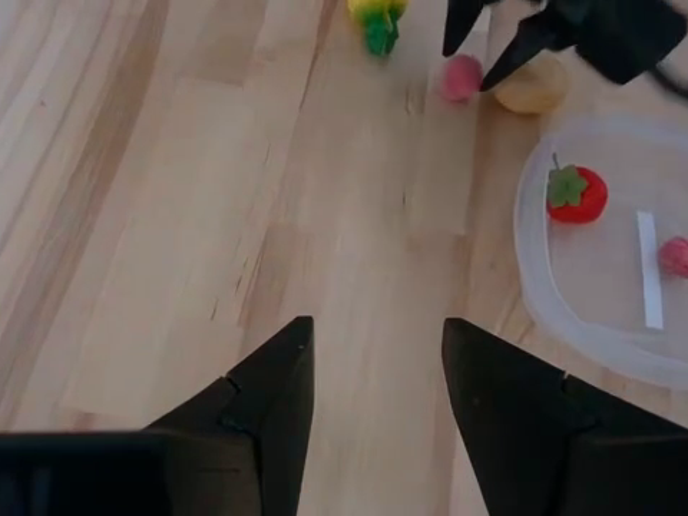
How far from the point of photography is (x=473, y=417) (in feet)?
0.288

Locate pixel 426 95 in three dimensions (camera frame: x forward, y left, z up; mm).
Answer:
(371, -65, 129)

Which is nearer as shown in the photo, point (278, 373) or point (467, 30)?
point (278, 373)

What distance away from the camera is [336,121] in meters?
0.352

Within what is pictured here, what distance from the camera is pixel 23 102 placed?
1.082 feet

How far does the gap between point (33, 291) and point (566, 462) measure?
0.316 m

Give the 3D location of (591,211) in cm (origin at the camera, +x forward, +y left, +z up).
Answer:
(31.2, -16.6, 3.1)

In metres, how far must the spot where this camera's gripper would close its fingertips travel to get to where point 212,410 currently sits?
0.054

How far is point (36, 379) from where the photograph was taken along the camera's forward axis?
0.875 ft

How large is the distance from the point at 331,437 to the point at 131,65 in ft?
1.009

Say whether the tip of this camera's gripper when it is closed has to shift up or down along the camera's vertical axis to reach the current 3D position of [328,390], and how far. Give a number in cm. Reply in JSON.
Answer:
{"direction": "down", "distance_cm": 6.1}

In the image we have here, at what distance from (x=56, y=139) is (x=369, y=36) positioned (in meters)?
0.244

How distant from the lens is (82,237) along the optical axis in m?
0.299

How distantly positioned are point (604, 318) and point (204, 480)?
33.6 cm

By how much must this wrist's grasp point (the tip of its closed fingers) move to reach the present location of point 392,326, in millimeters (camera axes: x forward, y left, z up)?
(191, -22, -24)

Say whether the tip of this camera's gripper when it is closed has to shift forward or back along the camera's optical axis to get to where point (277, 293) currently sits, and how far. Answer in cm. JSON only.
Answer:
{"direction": "forward", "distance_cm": 19.1}

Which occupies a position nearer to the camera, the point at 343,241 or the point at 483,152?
the point at 343,241

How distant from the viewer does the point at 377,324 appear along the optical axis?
0.300 m

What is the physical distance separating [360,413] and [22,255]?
0.774ft

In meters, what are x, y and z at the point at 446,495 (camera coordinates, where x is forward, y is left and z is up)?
(0.269, -0.060, -0.138)

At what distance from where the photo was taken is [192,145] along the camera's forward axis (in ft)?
1.089

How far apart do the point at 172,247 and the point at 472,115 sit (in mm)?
247

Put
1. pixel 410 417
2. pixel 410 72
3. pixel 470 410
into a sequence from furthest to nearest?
1. pixel 410 72
2. pixel 410 417
3. pixel 470 410

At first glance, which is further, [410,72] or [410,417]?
[410,72]

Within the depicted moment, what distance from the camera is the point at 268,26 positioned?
37.9cm

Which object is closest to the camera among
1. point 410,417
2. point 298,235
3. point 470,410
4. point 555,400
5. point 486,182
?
point 555,400

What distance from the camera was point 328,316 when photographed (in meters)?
0.299
